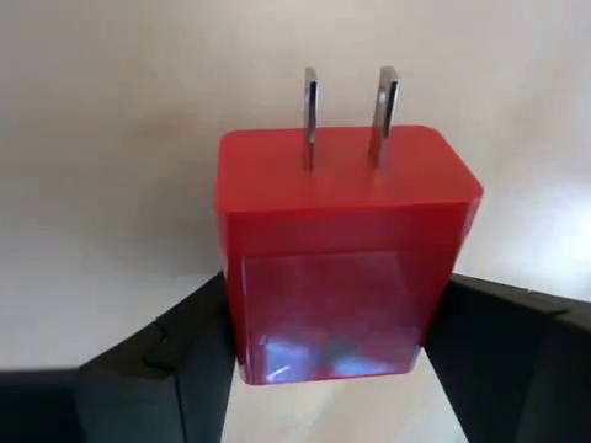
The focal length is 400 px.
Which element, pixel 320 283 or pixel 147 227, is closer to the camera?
pixel 320 283

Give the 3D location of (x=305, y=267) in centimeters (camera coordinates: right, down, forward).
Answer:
(0.2, 0.9, 7.4)

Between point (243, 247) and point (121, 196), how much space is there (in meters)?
0.042

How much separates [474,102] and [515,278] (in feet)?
0.263

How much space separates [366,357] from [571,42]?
4.22 inches

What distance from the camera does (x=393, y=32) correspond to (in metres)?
0.097

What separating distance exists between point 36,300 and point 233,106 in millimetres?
70

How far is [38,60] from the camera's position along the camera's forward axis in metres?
0.078

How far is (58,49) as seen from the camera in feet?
0.256

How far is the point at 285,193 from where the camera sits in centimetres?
6.8

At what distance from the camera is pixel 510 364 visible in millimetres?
65

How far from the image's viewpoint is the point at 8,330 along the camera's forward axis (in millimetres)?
102

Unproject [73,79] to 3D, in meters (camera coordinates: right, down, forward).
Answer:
(-0.046, -0.029, 0.081)

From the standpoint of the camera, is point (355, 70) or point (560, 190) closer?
point (355, 70)

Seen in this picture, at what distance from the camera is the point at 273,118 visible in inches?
3.86

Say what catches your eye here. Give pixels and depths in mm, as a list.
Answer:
- red block (335, 251): 73 mm
- prongs (383, 117): 71 mm

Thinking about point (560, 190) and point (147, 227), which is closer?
point (147, 227)

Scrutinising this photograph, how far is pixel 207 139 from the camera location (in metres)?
0.095
